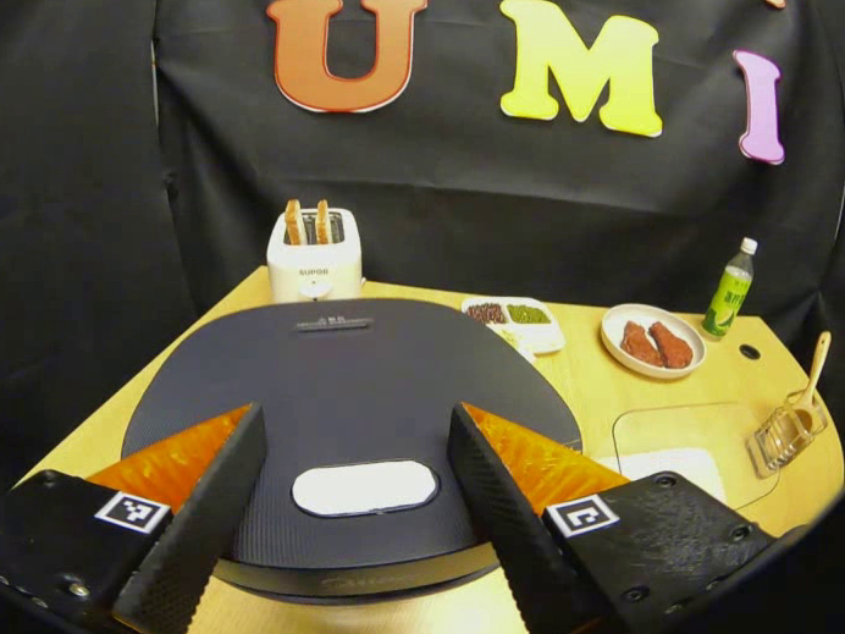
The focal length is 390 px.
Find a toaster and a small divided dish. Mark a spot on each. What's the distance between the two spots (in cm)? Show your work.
Toaster: pixel (314, 254), depth ≈ 45.4 cm
Small divided dish: pixel (517, 317), depth ≈ 58.2 cm
Difference across the image ≈ 31.5 cm
Depth difference = 58.2 − 45.4 = 12.8 cm
Total distance = √(difference across the image² + depth difference²) = √(31.5² + 12.8²) = 34.0 cm
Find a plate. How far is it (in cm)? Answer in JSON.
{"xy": [652, 341], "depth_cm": 49.8}
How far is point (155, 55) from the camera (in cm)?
62.7
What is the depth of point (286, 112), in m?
0.69
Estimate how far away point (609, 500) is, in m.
0.06
